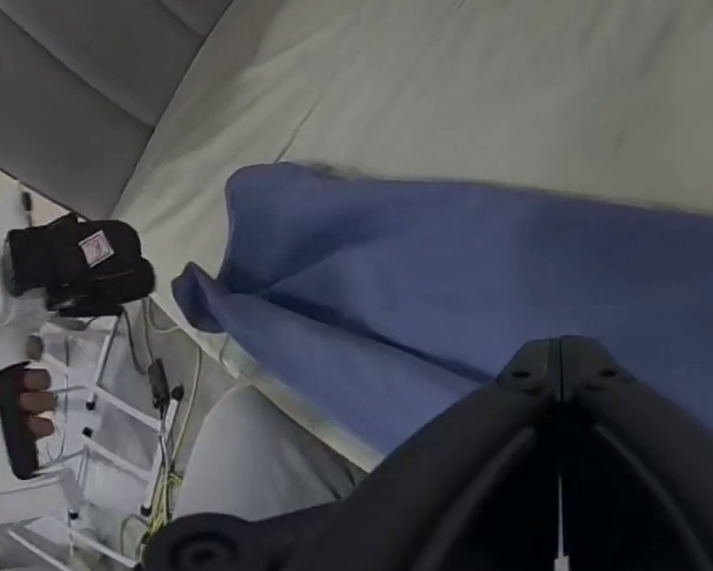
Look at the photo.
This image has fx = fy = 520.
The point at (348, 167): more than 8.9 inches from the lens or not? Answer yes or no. Yes
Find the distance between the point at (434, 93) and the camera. Depth: 13.7 inches.
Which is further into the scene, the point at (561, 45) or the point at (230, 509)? The point at (230, 509) sits farther back.
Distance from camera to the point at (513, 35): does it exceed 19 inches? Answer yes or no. No
